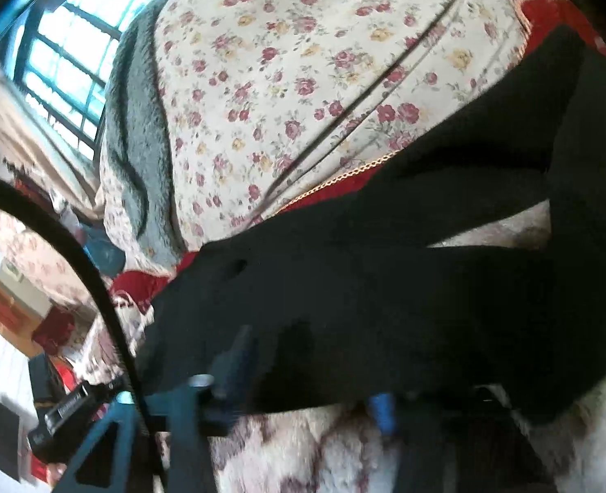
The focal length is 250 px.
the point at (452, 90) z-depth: 201 mm.
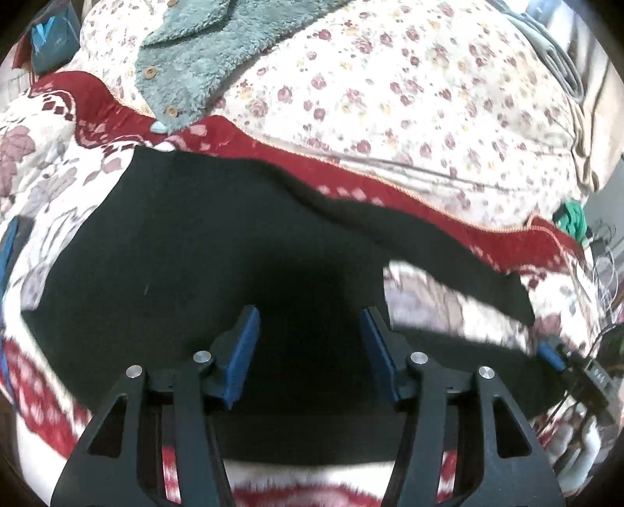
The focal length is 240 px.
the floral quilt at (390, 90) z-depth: 328 mm.
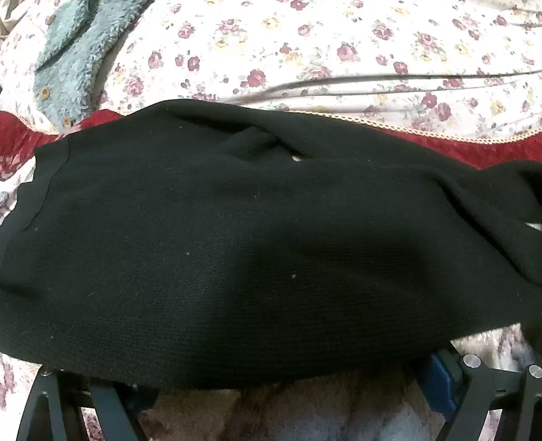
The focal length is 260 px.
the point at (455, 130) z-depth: 274 mm.
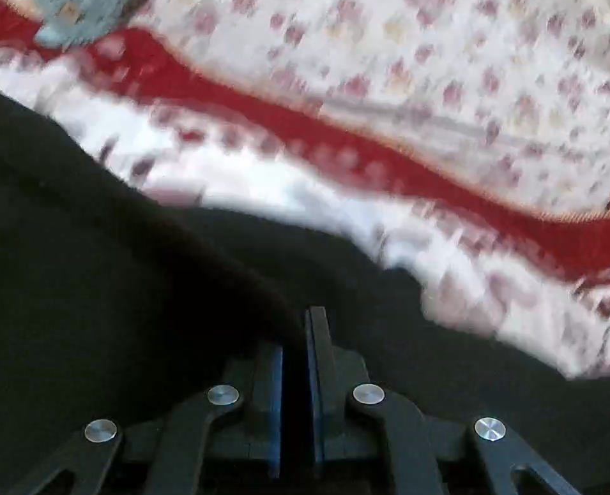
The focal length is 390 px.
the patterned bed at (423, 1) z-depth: 383 mm.
